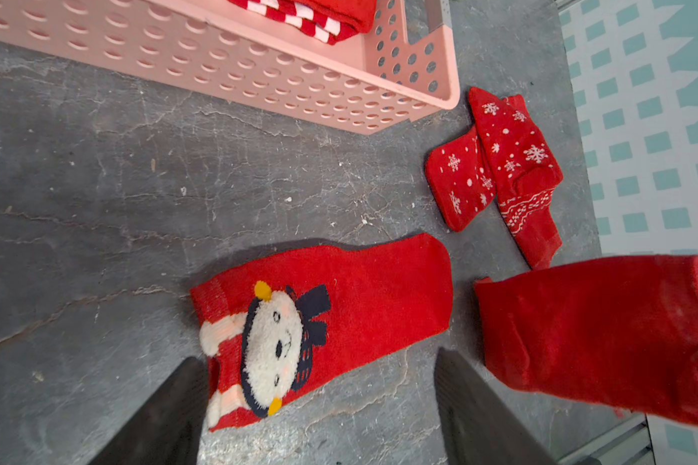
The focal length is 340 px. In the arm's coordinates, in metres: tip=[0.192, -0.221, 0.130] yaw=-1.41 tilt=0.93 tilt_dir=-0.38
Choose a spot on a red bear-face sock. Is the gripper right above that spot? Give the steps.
Red bear-face sock: at (332, 312)
Spot straight below the gripper: (210, 339)
Offset right in the image ~ 0.089 m
Offset up in the image ~ 0.010 m
Image right, in the arm's axes = (cos(yaw), sin(yaw)) = (cos(-1.41), sin(-1.41)) = (0.160, -0.987)
Image up, in the arm's axes = (-sin(yaw), cos(yaw)) = (0.987, 0.160)
Move = offset right * image right + offset up * image up = 0.089 * (0.160, -0.987) + 0.010 * (0.987, 0.160) = (0.024, -0.086) m
Target = tip + move = (0.192, -0.221) + (0.024, -0.086) = (0.216, -0.307) m
Distance to move = sqrt(0.024**2 + (-0.086)**2) = 0.089 m
Lined up (within 0.02 m)? 0.089 >= 0.02, so no
